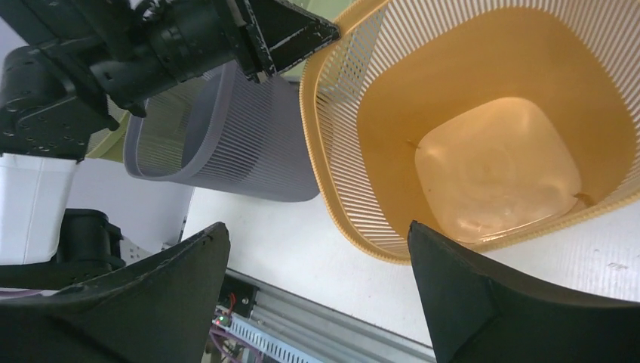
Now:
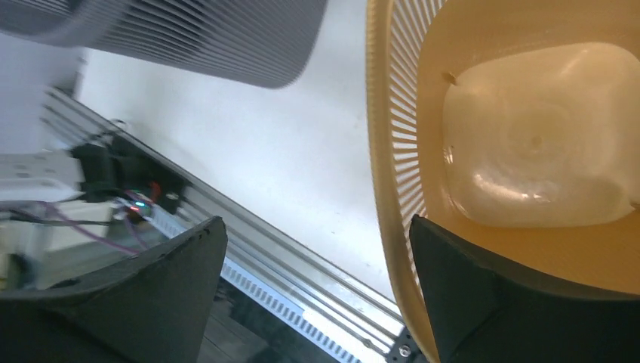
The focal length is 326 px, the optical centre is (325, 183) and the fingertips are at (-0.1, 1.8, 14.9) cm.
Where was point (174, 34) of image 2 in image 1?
[236, 163]
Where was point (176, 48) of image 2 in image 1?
[238, 171]
